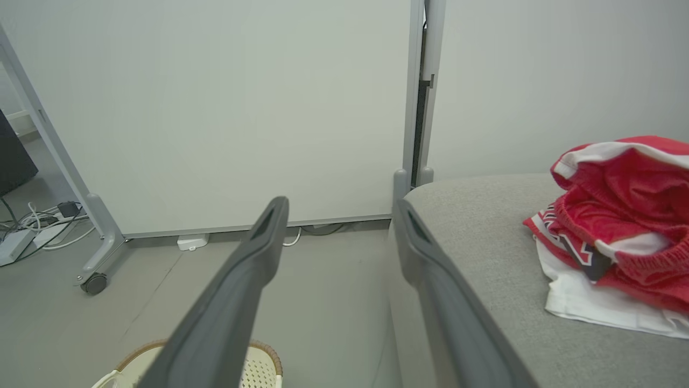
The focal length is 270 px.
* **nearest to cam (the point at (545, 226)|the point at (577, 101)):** the point at (545, 226)
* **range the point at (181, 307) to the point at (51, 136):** 23.5 inches
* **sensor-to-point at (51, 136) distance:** 26.9 inches
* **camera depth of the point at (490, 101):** 26.9 inches
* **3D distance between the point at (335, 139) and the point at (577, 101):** 26.0 inches
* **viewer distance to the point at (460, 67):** 25.2 inches
